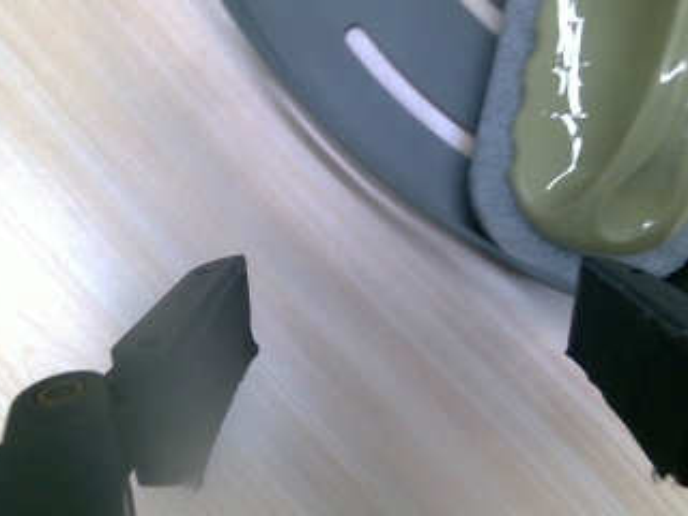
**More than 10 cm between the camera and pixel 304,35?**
Yes

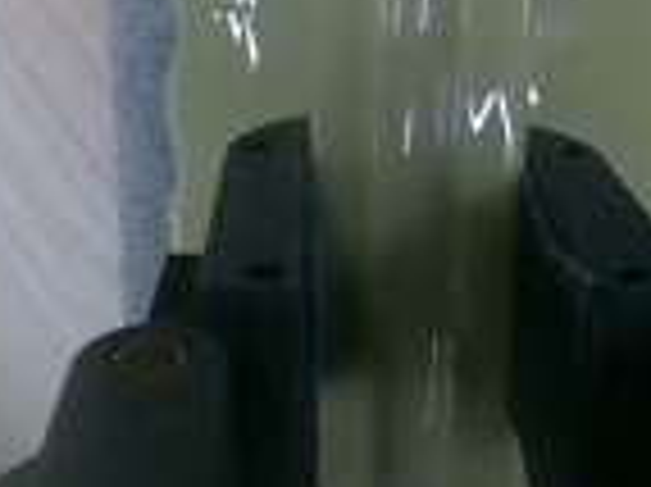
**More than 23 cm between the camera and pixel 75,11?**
No

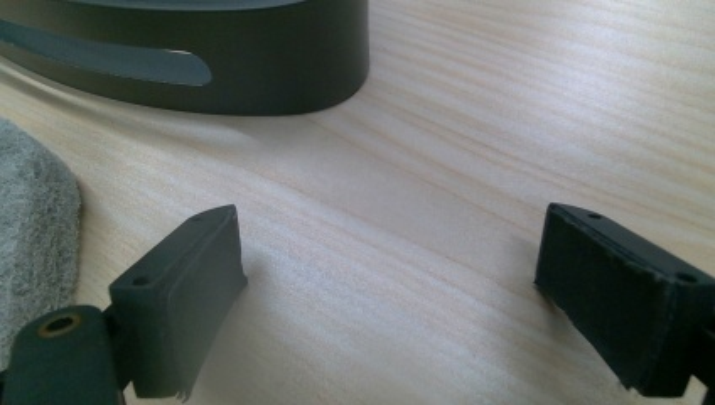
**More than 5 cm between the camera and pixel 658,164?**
Yes

